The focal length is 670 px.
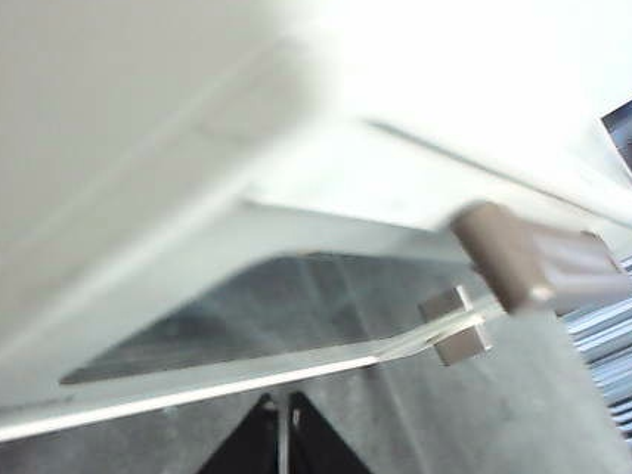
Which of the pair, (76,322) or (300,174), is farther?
(76,322)

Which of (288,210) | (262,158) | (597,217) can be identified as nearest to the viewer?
(262,158)

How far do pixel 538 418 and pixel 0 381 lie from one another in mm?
639

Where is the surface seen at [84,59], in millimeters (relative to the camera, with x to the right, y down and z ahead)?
(-39, -30, 112)

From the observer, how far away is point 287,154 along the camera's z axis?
0.322 ft

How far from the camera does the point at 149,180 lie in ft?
0.338

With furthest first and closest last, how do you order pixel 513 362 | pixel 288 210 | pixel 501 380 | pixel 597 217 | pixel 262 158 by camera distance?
1. pixel 513 362
2. pixel 501 380
3. pixel 597 217
4. pixel 288 210
5. pixel 262 158

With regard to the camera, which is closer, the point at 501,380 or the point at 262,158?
the point at 262,158

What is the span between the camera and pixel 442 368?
576mm

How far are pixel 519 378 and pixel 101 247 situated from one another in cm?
67.0

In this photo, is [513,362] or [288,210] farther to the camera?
[513,362]

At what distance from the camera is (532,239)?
0.550 feet

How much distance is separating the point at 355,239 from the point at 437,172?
3.3 cm

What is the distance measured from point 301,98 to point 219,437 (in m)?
0.267

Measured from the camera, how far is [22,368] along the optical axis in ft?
0.484

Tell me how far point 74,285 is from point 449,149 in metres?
0.070

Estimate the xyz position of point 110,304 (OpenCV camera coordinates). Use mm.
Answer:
(-40, 13, 130)

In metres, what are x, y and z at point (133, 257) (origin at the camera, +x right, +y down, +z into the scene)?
(-0.031, 0.004, 0.113)

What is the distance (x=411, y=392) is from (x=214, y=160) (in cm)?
43.9

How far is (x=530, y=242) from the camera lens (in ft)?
0.543

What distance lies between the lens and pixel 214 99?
96mm

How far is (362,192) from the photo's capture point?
0.124m

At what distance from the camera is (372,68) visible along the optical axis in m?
0.091
